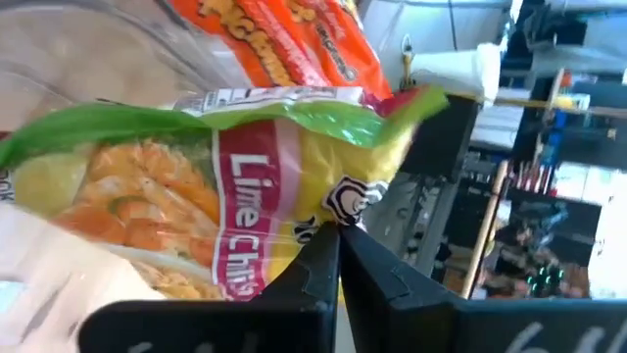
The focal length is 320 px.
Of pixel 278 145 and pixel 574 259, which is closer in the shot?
pixel 278 145

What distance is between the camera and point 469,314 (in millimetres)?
36

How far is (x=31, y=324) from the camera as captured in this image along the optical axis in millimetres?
163

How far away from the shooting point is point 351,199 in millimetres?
104

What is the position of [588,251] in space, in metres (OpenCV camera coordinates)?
(2.397, 0.631, 2.753)

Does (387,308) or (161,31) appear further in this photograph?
(161,31)

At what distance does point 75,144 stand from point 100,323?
0.101 metres

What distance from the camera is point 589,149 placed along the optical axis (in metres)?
2.880

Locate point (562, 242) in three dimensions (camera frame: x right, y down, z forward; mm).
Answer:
(2223, 567, 2813)

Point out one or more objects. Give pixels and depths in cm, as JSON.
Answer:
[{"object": "yellow-green Lime Chili packet", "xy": [196, 168], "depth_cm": 10.9}]

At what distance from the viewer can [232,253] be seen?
11.4cm

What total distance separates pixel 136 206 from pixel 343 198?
0.238 feet

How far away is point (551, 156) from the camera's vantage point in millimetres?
2994

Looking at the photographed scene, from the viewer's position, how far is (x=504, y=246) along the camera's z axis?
292.3 centimetres

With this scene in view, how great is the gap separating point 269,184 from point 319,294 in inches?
2.12

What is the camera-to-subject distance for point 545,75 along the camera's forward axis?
295.6cm

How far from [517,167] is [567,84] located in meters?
0.842

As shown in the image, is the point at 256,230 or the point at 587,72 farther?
the point at 587,72
